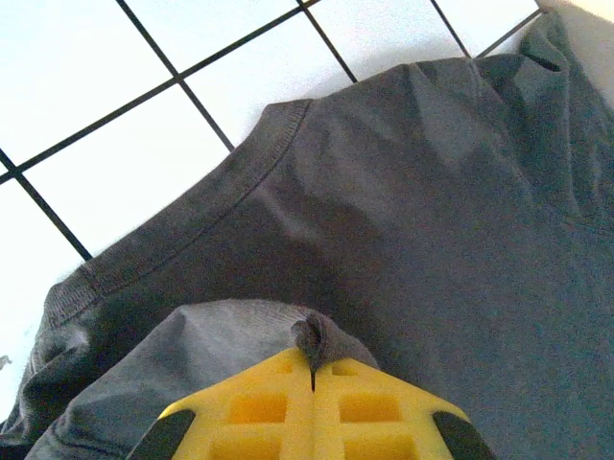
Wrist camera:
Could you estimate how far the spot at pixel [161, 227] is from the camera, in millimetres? 209 millimetres
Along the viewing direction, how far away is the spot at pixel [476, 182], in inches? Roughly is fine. 11 inches
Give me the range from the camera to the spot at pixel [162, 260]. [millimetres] 206 millimetres
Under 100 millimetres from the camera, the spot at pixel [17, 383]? Nope
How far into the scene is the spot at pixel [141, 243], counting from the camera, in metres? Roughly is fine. 0.20 metres
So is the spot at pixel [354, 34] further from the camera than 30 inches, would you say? Nope
